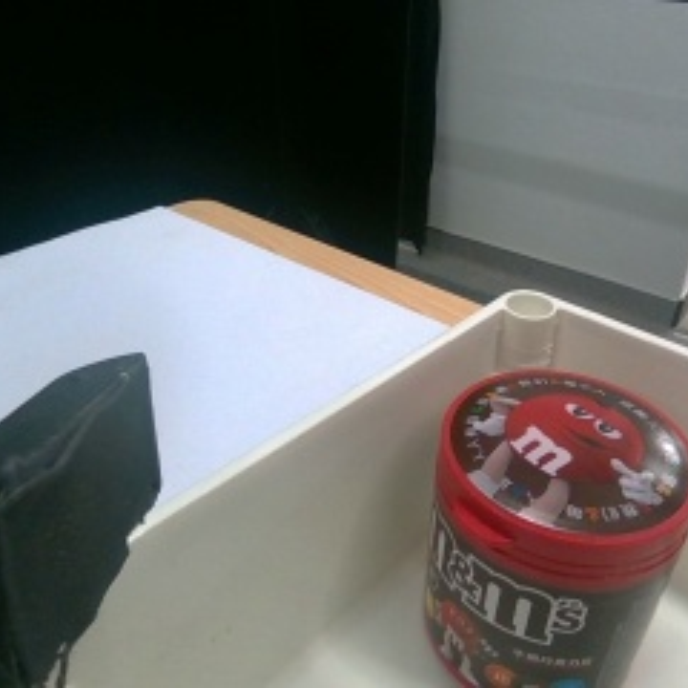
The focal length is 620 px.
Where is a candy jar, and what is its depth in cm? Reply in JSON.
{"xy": [560, 540], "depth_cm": 13.3}
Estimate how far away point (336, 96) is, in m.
1.277
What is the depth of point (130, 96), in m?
1.075
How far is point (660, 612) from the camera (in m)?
0.200
